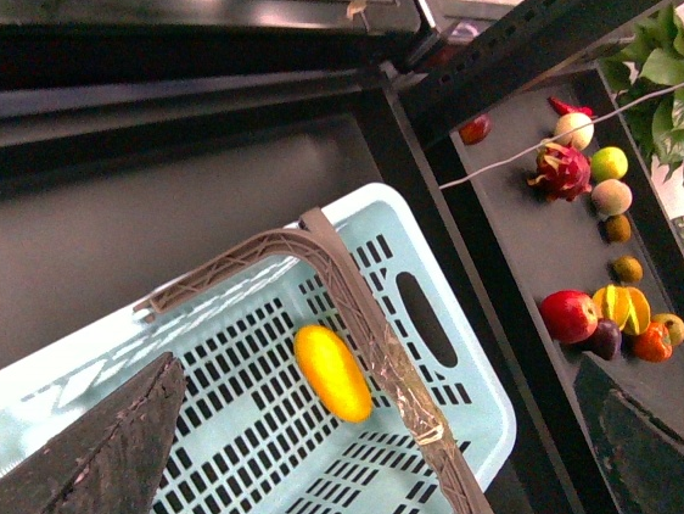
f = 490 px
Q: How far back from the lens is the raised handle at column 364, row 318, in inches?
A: Approx. 9.6 inches.
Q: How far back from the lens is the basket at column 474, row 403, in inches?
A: Approx. 19.5 inches.
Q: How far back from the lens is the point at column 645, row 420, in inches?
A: Approx. 3.1 inches.
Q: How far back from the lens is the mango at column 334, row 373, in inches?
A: Approx. 20.9 inches.
